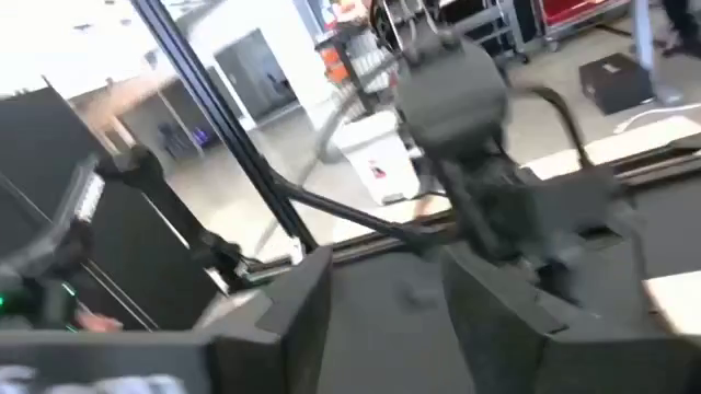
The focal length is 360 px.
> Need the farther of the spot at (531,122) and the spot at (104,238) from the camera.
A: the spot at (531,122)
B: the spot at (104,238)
A
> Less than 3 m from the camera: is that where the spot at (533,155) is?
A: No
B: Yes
B
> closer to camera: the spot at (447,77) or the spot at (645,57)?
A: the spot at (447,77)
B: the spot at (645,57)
A
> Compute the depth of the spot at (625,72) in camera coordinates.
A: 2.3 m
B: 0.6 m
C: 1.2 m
A
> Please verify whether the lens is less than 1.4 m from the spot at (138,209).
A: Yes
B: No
B
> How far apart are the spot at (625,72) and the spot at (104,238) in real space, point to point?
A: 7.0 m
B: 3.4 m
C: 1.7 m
B
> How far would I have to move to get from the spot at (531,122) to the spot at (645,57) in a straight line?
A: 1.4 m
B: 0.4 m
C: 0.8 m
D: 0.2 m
C
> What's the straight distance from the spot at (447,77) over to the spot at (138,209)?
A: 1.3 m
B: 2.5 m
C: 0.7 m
B
